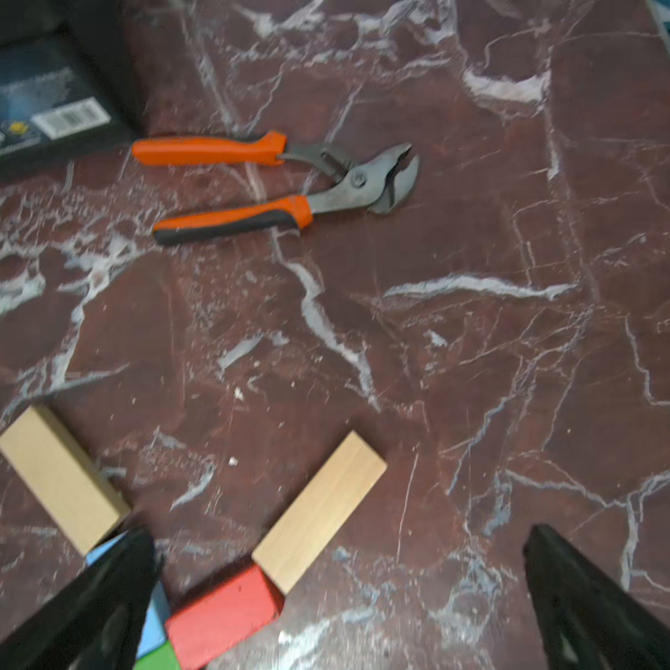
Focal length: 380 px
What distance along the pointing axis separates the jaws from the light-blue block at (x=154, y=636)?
2.2 inches
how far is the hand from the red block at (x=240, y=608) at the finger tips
6.6 inches
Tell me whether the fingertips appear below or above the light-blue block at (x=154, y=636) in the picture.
above
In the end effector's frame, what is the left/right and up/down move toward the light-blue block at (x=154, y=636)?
left by 4.2 inches, then down by 6.1 inches
